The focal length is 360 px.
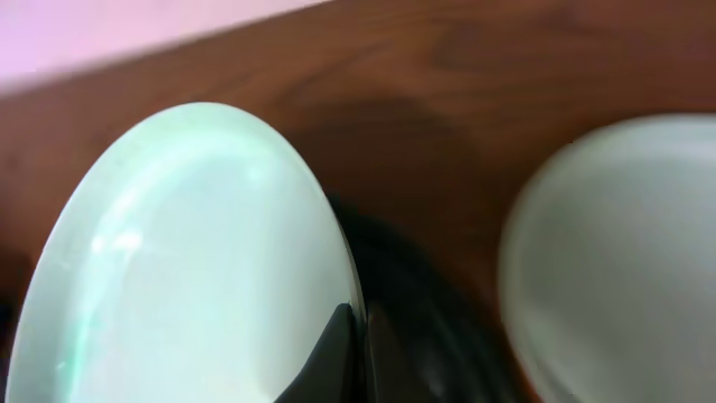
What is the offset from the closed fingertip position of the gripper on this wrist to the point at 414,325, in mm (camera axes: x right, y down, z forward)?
(35, 38, 117)

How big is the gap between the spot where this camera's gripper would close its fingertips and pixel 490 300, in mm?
146

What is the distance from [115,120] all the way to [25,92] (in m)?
0.15

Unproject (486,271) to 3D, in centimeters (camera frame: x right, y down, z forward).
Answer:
(8.0, 4.4, 22.1)

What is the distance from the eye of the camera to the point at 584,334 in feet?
0.63

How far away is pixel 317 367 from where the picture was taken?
63 millimetres

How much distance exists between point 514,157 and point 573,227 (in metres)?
0.06

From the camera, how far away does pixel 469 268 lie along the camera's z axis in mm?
225

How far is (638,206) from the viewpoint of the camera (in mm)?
205

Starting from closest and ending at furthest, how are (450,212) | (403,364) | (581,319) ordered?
(403,364) < (581,319) < (450,212)

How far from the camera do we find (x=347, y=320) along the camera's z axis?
8.2cm

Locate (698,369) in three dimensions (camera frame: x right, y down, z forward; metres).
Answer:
(0.170, 0.084, 0.178)

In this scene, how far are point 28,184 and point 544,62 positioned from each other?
471 millimetres

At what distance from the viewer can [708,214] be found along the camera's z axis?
197mm

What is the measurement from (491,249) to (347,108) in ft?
0.50

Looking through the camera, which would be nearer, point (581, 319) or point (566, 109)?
point (581, 319)

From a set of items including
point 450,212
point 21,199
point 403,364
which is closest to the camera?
point 403,364

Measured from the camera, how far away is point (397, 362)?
0.210 ft

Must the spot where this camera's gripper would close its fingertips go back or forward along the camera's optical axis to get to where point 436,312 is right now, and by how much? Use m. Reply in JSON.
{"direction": "forward", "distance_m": 0.110}

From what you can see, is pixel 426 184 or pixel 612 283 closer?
pixel 612 283

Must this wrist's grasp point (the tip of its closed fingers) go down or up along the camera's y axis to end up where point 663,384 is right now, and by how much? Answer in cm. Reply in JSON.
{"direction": "down", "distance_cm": 5.7}

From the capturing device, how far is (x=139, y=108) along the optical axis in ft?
1.15

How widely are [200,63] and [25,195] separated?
211 millimetres

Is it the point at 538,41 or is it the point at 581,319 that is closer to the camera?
the point at 581,319

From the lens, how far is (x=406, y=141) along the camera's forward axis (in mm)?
266

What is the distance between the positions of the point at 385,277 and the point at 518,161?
0.12 m

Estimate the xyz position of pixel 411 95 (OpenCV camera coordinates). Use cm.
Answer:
(4.3, -8.0, 27.8)
